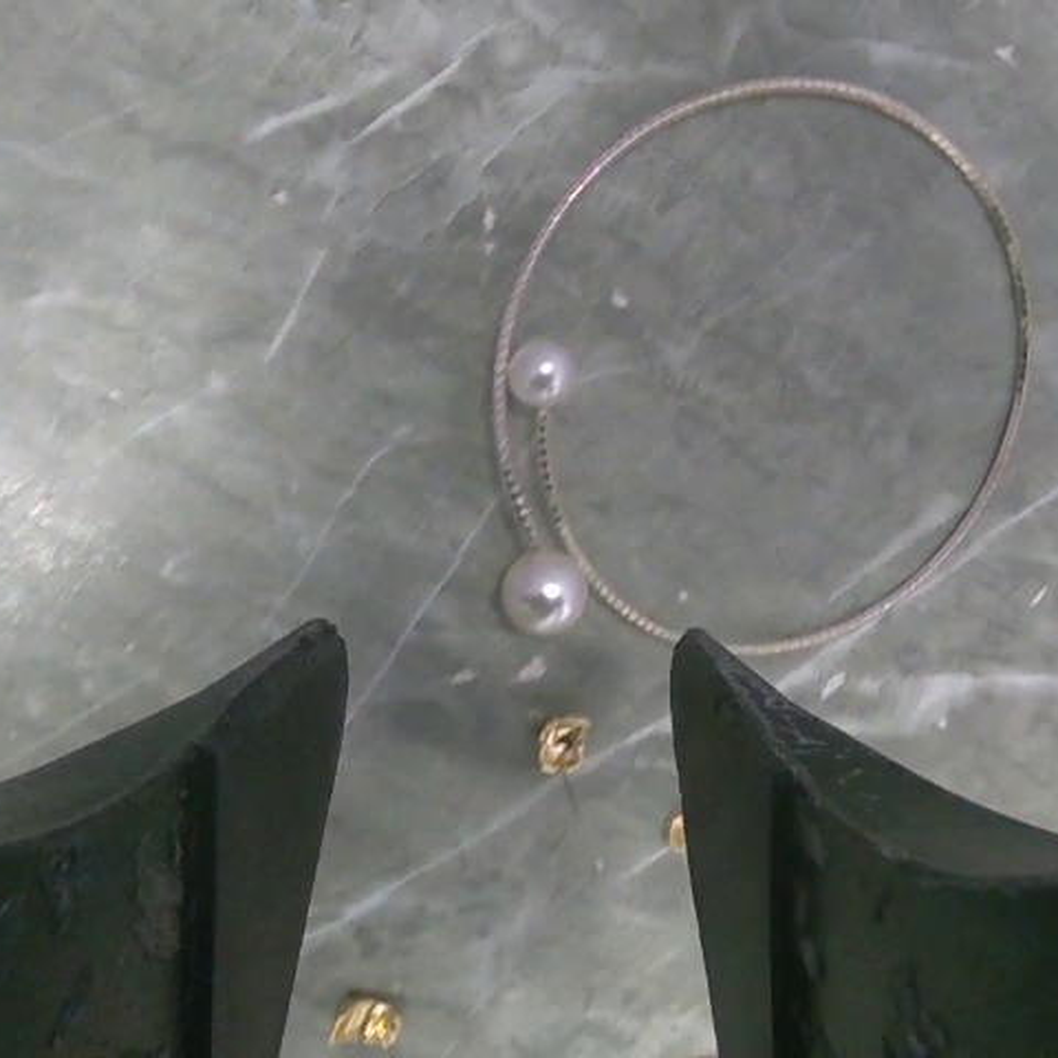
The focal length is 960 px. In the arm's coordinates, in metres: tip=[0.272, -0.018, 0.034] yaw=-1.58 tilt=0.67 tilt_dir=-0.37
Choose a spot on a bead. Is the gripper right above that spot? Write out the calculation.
Bead: pixel (543, 583)
Spot straight below the gripper: (467, 585)
Offset right in the picture ≈ 0.015 m
Offset up in the picture ≈ 0.000 m
Picture right, in the arm's axes = (cos(yaw), sin(yaw)) = (cos(-1.58), sin(-1.58)) = (-0.009, -1.000)
Picture up, in the arm's axes = (-sin(yaw), cos(yaw)) = (1.000, -0.009)
Move = offset right × picture right + offset up × picture up = 0.015 × (-0.009, -1.000) + 0.000 × (1.000, -0.009) = (0.000, -0.015) m
Goal = tip + move = (0.272, -0.018) + (0.000, -0.015) = (0.272, -0.033) m
Distance to move = √(0.000² + (-0.015)²) = 0.015 m
Lined up (within 0.02 m)? 0.015 < 0.02, so yes
